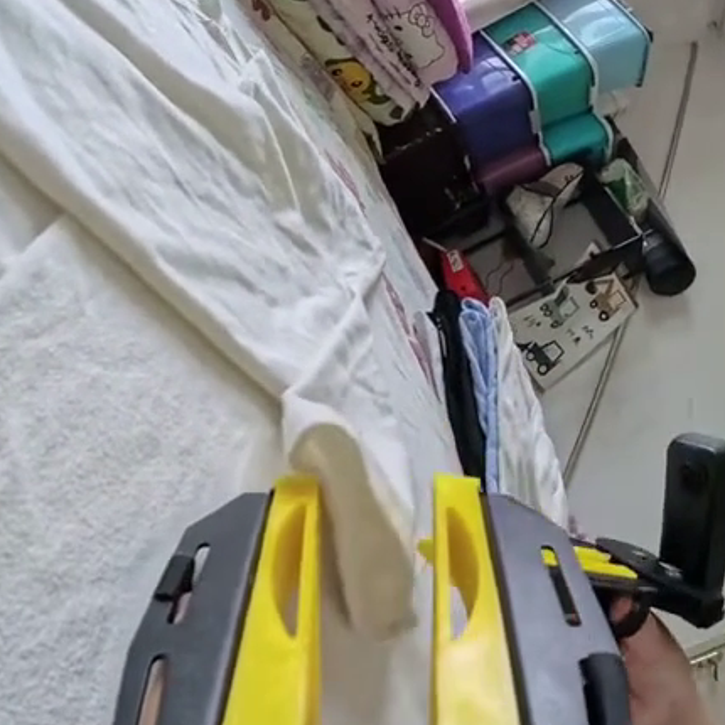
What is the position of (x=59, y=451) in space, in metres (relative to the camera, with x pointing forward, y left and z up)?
(0.135, 0.099, -0.024)

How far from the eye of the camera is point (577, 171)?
242.7cm

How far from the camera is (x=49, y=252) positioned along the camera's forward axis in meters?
0.167

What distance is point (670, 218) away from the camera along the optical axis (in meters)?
2.365

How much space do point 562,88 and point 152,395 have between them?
2.602 metres

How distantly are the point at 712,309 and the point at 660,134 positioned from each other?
1185 mm

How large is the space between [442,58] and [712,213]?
2.060 metres

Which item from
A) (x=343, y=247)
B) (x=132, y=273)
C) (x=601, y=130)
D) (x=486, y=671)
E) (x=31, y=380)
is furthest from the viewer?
(x=601, y=130)

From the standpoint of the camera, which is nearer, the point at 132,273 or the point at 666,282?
the point at 132,273

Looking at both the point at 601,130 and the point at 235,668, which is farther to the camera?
the point at 601,130

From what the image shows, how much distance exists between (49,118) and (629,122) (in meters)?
3.405

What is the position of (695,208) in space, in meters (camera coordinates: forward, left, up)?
(2.503, -2.038, 1.066)

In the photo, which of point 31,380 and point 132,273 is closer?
point 31,380

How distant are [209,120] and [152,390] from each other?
0.229m

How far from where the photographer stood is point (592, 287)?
2515mm

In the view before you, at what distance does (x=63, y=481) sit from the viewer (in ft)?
0.430

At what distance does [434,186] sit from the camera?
7.929 ft

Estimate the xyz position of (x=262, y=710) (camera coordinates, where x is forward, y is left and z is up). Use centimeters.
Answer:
(5.7, 1.6, -5.1)

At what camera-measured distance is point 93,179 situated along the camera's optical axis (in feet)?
0.643

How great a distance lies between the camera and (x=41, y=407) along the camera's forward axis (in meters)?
0.136

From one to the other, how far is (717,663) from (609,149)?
10.326ft

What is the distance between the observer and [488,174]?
8.093 ft

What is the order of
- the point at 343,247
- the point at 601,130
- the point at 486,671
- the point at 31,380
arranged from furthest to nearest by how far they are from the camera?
the point at 601,130, the point at 343,247, the point at 31,380, the point at 486,671
